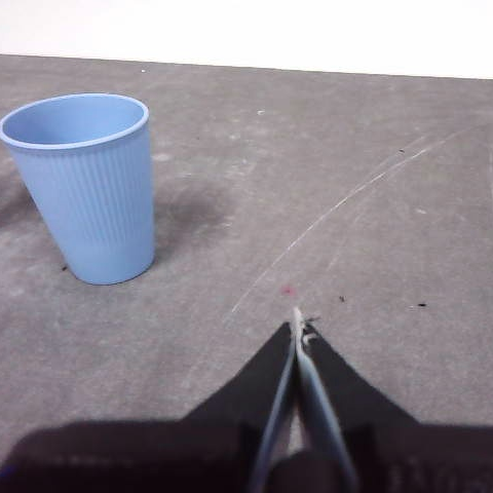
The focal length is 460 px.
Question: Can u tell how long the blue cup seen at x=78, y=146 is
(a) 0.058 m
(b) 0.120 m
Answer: b

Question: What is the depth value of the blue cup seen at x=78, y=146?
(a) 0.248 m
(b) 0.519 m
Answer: a

